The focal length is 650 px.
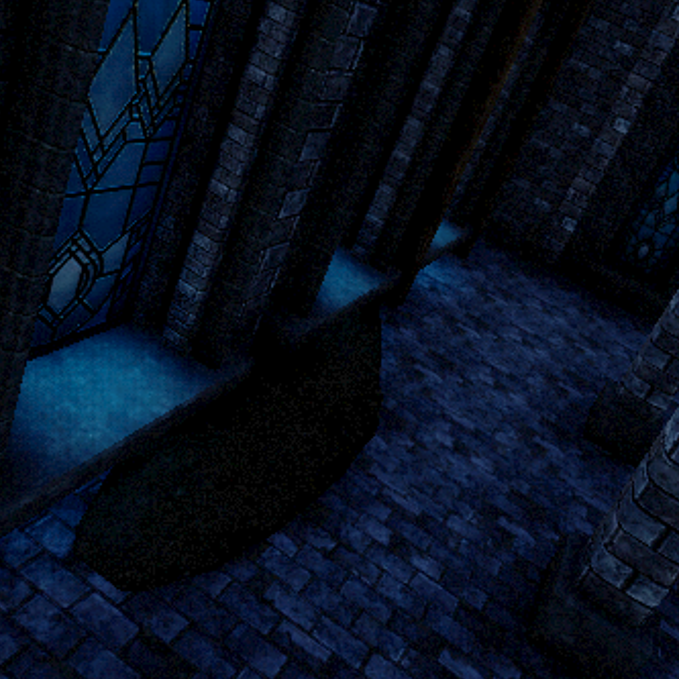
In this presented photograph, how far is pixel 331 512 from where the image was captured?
17.0 ft

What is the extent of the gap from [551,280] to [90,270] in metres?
8.86

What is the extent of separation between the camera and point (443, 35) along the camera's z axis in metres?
6.14

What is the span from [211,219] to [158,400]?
4.07 ft

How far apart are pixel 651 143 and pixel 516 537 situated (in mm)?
7853

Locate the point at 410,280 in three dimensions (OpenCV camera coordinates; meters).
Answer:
(0.94, -0.78, 8.17)

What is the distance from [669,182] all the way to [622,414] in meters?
5.75

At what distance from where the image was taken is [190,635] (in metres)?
4.10

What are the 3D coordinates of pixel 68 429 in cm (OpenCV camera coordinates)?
(-152, 47, 416)

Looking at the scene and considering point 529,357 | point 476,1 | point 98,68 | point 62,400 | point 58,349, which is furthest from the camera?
point 529,357

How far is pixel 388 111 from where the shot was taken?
5.05 m

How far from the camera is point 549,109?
10681 mm

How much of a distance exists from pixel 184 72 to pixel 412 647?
12.7 feet

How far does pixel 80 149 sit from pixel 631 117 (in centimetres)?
934

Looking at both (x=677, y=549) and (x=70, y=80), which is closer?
(x=70, y=80)

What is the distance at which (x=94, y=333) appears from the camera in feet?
15.7

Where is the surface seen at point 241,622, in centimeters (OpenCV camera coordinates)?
(-52, 163, 425)

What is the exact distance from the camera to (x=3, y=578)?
406cm

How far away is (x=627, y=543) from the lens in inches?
166

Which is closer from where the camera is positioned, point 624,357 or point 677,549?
point 677,549

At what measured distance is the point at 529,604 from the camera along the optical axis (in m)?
5.03

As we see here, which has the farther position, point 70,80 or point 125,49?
point 125,49

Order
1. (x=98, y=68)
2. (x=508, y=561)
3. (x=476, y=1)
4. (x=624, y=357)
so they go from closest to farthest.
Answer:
(x=98, y=68)
(x=508, y=561)
(x=476, y=1)
(x=624, y=357)
